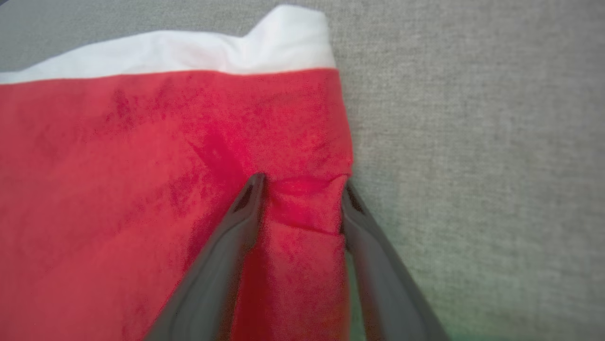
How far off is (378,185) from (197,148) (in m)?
0.084

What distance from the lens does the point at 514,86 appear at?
0.275ft

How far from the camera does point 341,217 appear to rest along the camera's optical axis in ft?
0.283

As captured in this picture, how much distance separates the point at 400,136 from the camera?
0.298 feet

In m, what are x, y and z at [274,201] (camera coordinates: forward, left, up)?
(0.098, 0.011, -0.014)

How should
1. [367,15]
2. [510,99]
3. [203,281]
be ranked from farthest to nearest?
[367,15] > [510,99] > [203,281]

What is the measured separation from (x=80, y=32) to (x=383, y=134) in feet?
0.792

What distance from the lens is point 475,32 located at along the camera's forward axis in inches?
3.63

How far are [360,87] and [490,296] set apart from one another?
89 millimetres

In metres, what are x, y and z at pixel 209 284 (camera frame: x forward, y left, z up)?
(0.062, 0.025, -0.031)

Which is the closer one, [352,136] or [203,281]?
[203,281]

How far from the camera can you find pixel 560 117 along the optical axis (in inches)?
3.05

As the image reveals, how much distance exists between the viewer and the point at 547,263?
7.1 centimetres

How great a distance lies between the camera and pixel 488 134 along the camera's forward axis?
0.272 feet

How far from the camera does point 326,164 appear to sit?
9.5cm

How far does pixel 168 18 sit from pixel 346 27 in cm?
11.6

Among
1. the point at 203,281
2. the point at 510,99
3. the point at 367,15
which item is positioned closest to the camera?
the point at 203,281

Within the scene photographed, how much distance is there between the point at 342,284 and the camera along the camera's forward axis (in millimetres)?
83

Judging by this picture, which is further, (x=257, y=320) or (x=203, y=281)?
(x=257, y=320)

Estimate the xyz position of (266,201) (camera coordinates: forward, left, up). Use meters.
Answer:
(0.098, 0.015, -0.014)

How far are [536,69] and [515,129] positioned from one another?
0.026 m

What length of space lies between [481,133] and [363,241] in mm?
59
